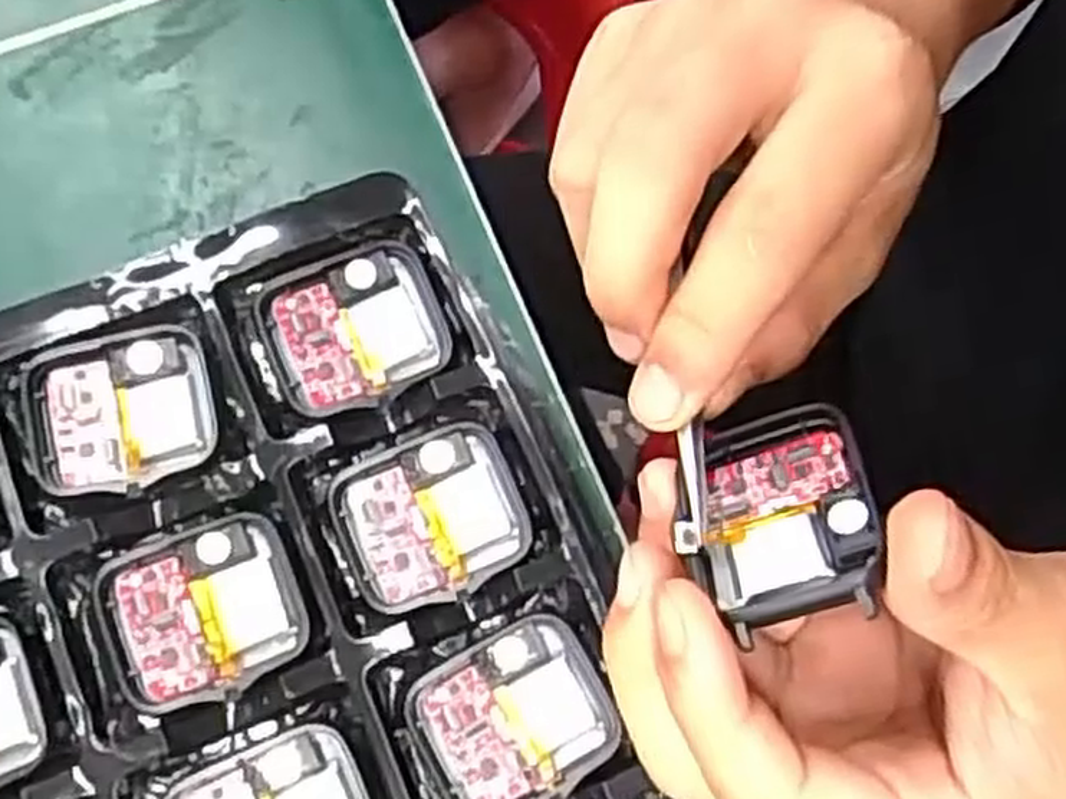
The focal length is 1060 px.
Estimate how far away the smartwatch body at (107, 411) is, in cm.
25.0
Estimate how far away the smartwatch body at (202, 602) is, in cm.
24.0
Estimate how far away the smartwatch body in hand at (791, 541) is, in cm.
20.4
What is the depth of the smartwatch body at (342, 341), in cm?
26.0
